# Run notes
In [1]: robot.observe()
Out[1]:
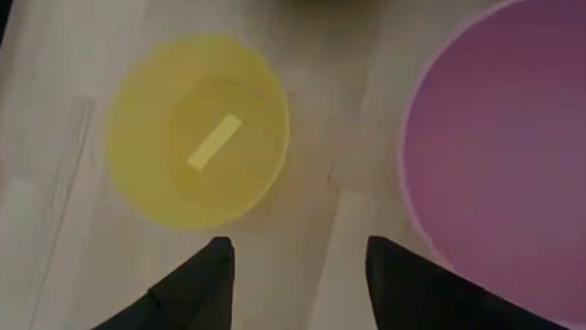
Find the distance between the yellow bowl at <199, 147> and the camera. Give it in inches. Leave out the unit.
11.8
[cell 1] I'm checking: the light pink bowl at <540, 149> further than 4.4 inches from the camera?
yep
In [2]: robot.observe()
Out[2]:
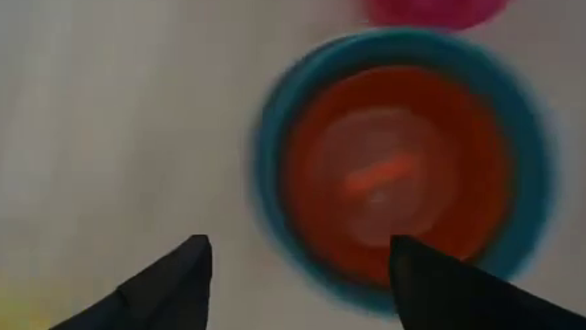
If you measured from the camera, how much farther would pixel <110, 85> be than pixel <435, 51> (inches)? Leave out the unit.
3.1
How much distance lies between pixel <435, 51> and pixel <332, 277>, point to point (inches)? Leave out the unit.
5.4
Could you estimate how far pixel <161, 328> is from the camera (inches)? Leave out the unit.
2.6
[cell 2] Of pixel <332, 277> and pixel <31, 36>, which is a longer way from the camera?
pixel <31, 36>
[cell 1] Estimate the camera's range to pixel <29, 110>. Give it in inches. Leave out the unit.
13.0
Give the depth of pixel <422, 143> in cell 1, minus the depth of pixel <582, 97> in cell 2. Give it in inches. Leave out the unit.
-4.8
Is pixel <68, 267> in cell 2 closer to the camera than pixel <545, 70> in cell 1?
nope
